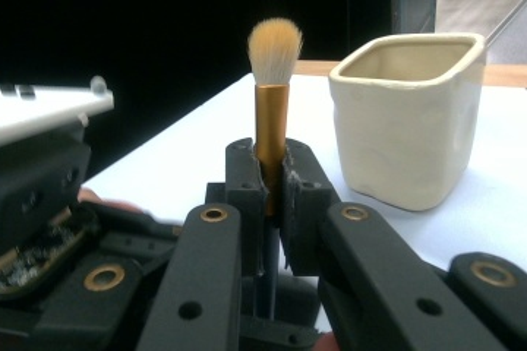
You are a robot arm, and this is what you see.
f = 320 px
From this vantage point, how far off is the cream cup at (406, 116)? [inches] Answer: 7.6 inches
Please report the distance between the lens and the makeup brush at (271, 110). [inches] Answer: 3.9 inches
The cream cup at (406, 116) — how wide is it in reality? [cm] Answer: 9.6 centimetres
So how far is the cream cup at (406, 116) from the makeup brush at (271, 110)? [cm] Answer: 13.2 centimetres
